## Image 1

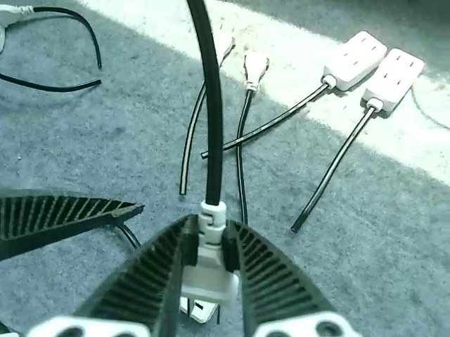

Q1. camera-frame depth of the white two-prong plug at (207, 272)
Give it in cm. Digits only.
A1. 11.7

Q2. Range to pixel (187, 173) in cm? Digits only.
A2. 26.8

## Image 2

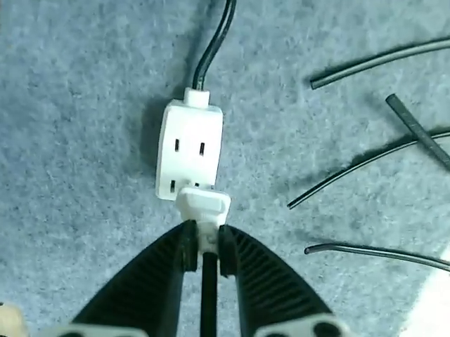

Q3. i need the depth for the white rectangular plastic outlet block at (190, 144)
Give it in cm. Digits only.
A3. 15.0

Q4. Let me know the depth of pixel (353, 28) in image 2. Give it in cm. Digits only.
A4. 14.8

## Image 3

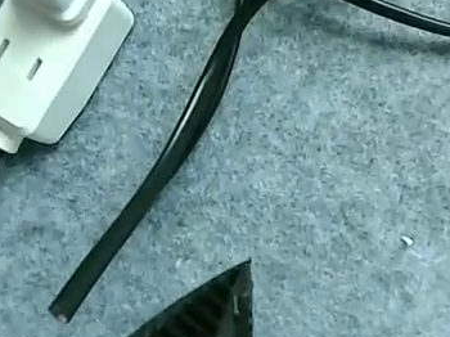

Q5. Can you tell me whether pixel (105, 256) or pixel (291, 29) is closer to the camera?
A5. pixel (105, 256)

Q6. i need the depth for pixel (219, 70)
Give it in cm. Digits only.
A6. 16.7

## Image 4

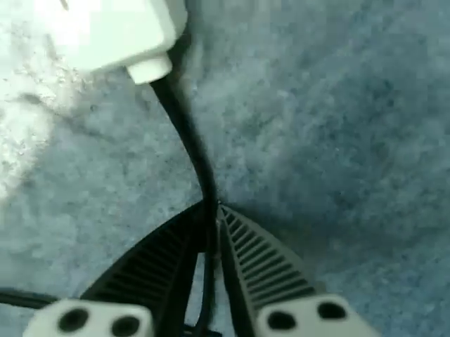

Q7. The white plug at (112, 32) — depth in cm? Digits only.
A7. 8.0

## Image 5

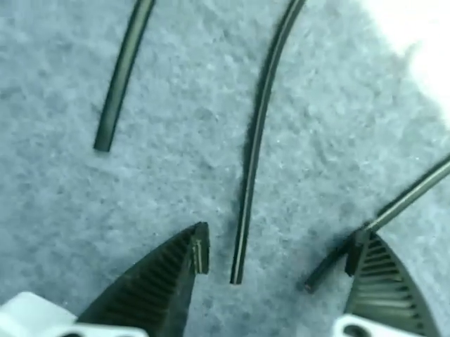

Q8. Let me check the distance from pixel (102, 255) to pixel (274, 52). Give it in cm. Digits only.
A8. 9.5

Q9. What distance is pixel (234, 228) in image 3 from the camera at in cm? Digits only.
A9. 17.3

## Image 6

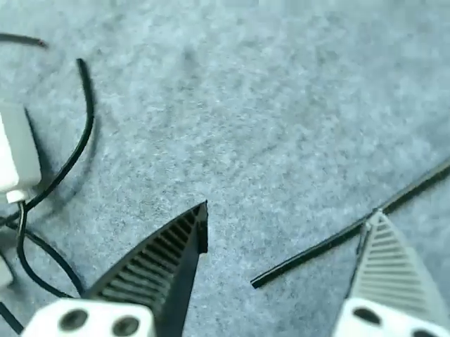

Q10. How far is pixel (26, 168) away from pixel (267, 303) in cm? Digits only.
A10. 15.4

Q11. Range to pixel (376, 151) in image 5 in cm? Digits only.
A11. 11.8

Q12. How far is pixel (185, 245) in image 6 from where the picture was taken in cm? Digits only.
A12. 10.3

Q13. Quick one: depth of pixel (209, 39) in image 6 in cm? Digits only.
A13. 14.9

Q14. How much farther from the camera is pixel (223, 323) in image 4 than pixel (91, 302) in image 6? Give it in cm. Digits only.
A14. 8.7

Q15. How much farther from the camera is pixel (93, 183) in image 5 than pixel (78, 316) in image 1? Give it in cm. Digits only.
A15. 4.0

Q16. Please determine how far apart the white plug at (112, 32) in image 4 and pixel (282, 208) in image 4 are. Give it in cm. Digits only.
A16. 8.2

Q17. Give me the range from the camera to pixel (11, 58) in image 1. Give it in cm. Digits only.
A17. 33.2

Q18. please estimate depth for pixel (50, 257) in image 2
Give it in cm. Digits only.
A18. 19.5

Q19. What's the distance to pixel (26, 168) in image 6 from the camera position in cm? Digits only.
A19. 17.6

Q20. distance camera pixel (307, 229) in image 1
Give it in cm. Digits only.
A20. 24.3

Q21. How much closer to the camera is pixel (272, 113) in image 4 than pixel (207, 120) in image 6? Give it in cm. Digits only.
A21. 6.1

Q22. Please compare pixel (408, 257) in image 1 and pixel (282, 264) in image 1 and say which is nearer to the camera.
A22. pixel (282, 264) in image 1

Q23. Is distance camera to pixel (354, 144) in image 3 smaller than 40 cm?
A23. Yes.

